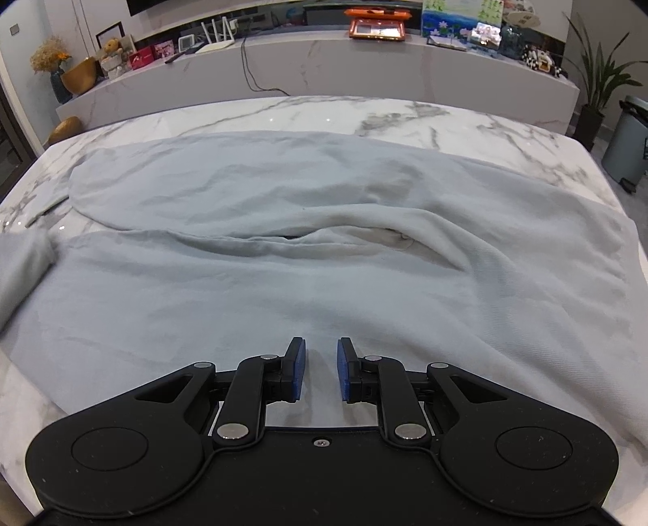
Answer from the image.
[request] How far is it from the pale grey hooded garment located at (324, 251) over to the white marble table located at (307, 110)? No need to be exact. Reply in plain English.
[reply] The 3D distance between the pale grey hooded garment located at (324, 251) and the white marble table located at (307, 110) comes to 24 centimetres.
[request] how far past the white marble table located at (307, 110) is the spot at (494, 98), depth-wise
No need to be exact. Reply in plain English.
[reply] Subtracting the depth of the white marble table located at (307, 110) from that of the spot at (494, 98) gives 68 centimetres.
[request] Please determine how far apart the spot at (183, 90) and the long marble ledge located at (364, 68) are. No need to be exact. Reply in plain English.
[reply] From the spot at (183, 90) to the long marble ledge located at (364, 68) it is 98 centimetres.
